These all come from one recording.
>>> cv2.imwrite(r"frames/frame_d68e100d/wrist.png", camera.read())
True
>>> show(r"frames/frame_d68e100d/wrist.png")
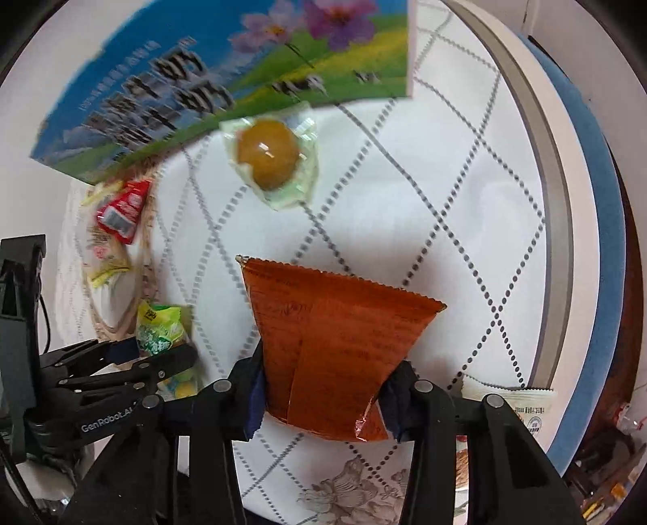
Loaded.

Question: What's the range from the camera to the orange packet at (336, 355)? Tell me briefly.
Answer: Looks like 0.082 meters.

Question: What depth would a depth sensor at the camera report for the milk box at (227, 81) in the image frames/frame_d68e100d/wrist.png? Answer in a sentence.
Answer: The depth is 0.103 meters.

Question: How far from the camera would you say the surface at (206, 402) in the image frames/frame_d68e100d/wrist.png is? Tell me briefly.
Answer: 0.067 meters from the camera.

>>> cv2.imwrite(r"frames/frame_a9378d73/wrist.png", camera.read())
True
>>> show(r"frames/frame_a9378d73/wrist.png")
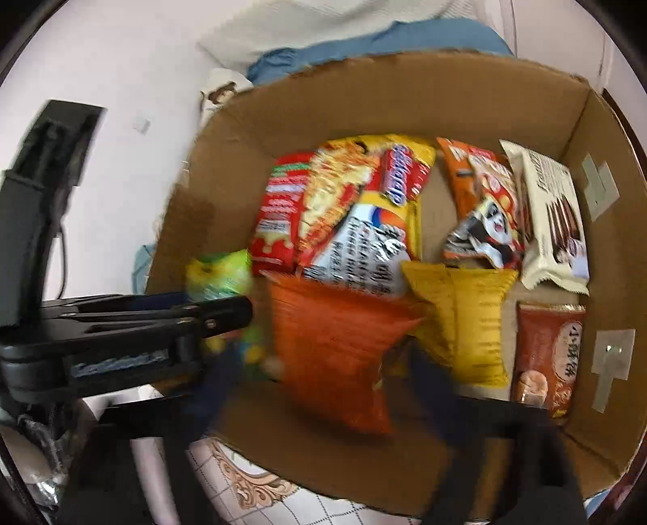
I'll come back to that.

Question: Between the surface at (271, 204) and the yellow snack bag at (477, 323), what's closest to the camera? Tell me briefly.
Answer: The yellow snack bag at (477, 323).

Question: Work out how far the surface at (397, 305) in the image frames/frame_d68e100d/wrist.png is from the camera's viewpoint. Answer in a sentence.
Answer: I'd estimate 0.077 meters.

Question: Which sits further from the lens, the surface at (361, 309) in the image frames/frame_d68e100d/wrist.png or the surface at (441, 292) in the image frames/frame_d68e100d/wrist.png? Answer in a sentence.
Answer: The surface at (441, 292) in the image frames/frame_d68e100d/wrist.png sits farther back.

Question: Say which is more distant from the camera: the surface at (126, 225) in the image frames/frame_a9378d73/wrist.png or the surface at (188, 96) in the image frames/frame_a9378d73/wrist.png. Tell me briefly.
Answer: The surface at (188, 96) in the image frames/frame_a9378d73/wrist.png, I'd say.

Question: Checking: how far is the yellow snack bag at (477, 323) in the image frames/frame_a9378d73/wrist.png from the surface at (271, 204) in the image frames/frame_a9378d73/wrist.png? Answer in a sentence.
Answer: It comes to 0.210 meters.

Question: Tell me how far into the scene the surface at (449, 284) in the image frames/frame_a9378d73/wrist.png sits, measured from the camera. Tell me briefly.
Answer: Approximately 0.134 meters.

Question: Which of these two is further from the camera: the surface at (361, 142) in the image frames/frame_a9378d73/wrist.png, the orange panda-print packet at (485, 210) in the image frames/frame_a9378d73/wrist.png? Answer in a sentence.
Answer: The farther one is the surface at (361, 142) in the image frames/frame_a9378d73/wrist.png.

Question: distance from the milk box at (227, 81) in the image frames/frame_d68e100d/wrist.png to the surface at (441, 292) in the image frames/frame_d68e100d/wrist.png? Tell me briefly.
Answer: roughly 0.164 meters

